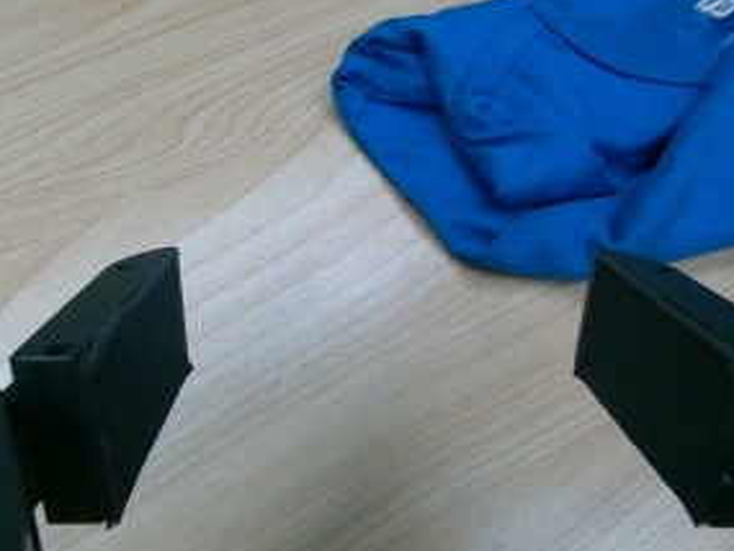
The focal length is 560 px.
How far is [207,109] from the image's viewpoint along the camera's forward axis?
0.643ft

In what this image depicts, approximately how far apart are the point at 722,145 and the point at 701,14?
6.7 cm

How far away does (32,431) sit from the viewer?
69 millimetres

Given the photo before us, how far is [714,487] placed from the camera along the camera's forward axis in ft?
0.22

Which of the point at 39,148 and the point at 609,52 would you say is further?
the point at 609,52

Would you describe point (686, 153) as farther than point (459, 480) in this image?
Yes

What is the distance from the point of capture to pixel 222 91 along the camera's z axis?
20.1 centimetres

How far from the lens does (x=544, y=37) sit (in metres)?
0.21

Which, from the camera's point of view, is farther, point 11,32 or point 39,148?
point 11,32

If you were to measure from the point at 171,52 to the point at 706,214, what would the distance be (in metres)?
0.20

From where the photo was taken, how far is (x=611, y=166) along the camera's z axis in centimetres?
19.3

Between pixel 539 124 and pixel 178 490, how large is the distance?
0.495ft

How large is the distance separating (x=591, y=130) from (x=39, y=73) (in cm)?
19.5

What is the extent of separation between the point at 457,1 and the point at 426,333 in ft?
0.52

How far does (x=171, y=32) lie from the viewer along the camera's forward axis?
215 mm

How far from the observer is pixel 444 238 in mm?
175

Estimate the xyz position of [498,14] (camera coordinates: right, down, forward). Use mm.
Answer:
(49, -98, 213)

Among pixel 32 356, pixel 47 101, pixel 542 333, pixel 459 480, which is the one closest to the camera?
pixel 32 356

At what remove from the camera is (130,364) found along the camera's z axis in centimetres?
7.9

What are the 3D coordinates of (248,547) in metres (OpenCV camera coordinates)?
(-0.028, 0.064, 0.128)

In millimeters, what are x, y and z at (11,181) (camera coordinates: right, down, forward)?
(-114, -30, 172)

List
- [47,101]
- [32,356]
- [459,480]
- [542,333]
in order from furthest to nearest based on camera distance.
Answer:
[47,101]
[542,333]
[459,480]
[32,356]

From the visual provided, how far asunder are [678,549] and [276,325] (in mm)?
116
